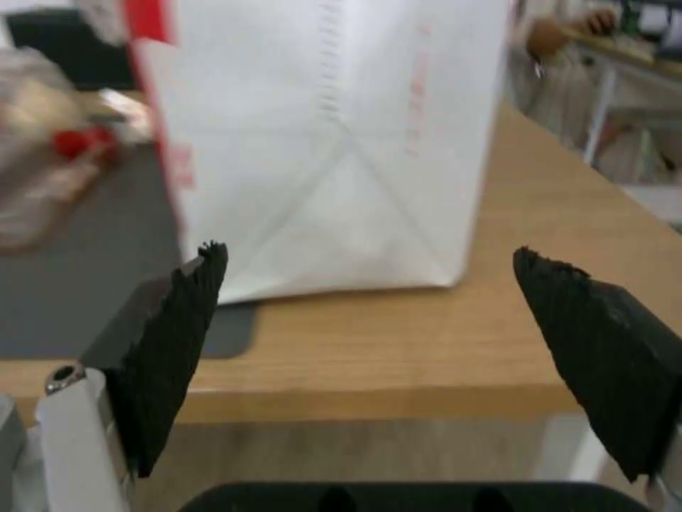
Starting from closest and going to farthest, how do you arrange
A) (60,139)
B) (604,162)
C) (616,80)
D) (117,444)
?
(117,444) < (60,139) < (616,80) < (604,162)

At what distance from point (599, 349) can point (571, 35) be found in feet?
5.659

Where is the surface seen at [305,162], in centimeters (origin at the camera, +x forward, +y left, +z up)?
(21.6, 2.3, 4.4)

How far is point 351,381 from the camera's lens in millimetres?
218

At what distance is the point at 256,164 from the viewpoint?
0.214 m

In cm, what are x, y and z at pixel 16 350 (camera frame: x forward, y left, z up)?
(22.0, 20.8, -4.5)

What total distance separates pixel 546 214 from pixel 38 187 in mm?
520

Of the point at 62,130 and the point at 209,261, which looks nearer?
the point at 209,261

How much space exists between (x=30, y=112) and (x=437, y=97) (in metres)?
0.501

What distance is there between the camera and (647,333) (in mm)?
77

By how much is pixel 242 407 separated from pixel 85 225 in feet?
0.705

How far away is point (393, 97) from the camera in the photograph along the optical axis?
0.207m

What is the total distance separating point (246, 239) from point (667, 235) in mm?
388

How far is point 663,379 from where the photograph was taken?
71 millimetres

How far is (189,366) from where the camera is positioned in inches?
3.76

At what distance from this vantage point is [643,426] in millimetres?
75

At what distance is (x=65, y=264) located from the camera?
0.274 metres

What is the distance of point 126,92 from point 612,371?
782 mm

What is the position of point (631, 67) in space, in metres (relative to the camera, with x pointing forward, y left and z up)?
(1.058, -0.891, 0.436)

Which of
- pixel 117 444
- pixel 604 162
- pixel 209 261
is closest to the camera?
pixel 117 444

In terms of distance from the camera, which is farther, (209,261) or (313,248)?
(313,248)

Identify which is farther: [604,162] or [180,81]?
[604,162]

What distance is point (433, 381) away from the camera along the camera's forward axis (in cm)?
22.0
